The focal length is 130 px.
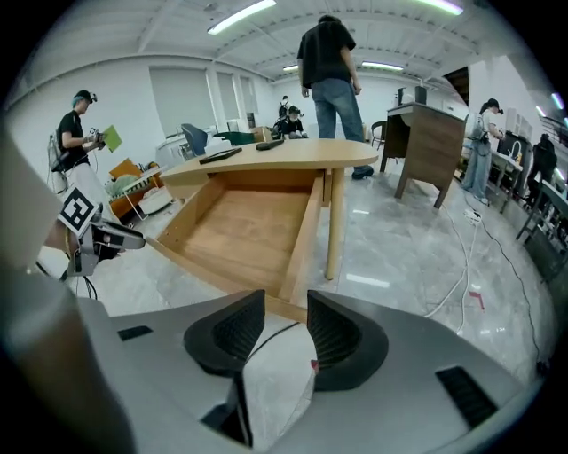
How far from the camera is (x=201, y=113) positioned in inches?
91.76

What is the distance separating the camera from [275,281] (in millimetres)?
215

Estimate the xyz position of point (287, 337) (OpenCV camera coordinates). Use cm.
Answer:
(1.4, 36.7, 35.8)

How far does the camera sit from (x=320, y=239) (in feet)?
2.217

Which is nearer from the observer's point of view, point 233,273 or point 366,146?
point 233,273

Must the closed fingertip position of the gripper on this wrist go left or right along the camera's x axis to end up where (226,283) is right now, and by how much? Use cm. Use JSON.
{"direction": "left", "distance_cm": 7.4}

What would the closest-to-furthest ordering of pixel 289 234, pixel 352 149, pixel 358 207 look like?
1. pixel 289 234
2. pixel 352 149
3. pixel 358 207

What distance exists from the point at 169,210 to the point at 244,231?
1.512m

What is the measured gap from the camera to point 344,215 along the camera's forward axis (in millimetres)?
807

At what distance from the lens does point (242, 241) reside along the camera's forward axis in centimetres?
28.1

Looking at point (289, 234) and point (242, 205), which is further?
point (242, 205)

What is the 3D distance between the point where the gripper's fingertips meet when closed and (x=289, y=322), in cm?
40.4

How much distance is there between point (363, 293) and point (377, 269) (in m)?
0.145

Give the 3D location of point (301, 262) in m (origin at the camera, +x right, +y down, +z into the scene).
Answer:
(0.023, 0.047, 0.164)

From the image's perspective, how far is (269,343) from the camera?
1.135 feet

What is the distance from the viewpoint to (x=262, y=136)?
351.5 cm

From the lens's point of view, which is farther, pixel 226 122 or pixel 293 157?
pixel 226 122

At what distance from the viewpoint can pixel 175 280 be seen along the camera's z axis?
21.49 inches

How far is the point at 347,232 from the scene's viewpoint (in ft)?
2.270

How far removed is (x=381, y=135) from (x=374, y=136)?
8.25 inches

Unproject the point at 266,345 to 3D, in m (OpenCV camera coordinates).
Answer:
(-0.052, 0.390, 0.342)

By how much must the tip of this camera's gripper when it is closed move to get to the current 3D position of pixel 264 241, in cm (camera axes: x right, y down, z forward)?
(-3.0, -1.9, 16.5)

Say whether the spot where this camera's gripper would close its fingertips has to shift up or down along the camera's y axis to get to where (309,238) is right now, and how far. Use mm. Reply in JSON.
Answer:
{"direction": "up", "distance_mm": 33}

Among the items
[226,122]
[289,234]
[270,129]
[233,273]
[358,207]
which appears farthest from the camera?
[270,129]

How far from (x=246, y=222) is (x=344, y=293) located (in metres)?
0.440

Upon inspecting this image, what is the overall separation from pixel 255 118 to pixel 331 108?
14.478 ft

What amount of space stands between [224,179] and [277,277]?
1.223ft
